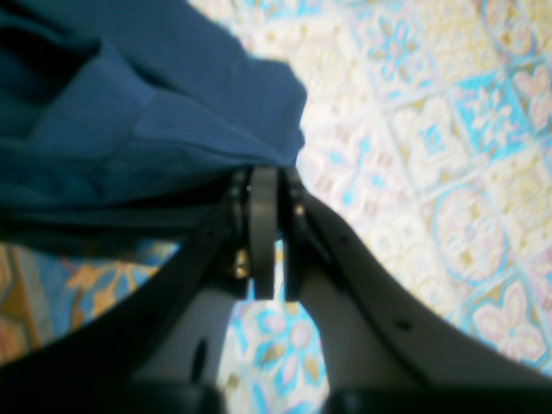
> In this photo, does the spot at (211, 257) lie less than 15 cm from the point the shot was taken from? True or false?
True.
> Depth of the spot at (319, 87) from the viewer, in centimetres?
25.5 cm.
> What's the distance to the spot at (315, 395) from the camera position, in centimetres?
20.3 cm.
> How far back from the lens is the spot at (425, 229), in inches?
10.3 in.
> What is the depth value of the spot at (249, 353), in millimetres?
193 mm.
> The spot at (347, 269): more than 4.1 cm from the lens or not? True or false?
True.
